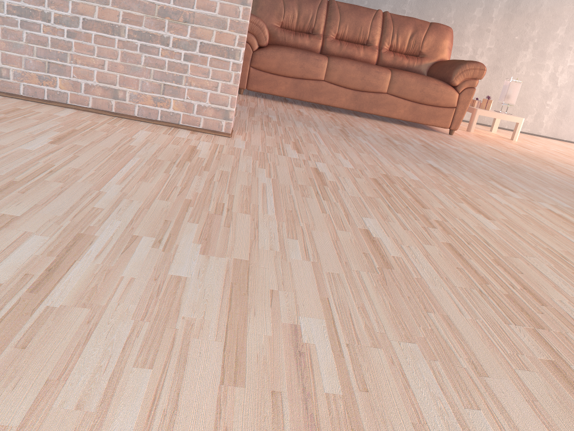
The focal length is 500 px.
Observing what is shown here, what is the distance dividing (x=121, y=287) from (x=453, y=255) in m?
0.96

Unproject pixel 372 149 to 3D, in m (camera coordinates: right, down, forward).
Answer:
(0.50, -0.39, 2.93)

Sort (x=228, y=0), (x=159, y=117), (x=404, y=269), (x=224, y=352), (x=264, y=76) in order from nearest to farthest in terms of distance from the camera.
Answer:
(x=224, y=352) < (x=404, y=269) < (x=228, y=0) < (x=159, y=117) < (x=264, y=76)

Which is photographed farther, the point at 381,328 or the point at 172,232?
the point at 172,232

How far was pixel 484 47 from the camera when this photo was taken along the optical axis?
5916 mm

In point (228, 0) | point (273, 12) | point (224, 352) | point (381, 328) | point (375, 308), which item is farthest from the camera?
point (273, 12)

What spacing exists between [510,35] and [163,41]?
16.4 ft

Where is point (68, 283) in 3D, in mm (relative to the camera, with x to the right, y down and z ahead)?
(-401, 124, 910)

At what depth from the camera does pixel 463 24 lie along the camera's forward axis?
581cm

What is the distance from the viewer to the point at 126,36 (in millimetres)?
2261

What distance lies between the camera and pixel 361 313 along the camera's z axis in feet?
3.34

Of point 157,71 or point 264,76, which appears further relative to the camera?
point 264,76

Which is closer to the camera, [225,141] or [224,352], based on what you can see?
[224,352]

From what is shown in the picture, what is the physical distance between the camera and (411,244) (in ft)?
4.86

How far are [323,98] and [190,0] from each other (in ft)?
7.19

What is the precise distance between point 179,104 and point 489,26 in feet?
15.8

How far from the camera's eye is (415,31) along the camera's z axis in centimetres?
485

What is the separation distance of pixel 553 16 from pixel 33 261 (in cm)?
654

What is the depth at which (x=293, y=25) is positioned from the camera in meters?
4.75

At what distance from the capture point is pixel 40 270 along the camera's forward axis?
0.93 m

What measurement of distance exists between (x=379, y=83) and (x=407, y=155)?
151 centimetres

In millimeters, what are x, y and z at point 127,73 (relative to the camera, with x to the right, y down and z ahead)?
(-743, -662, 2315)

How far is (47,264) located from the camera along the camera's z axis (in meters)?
0.96
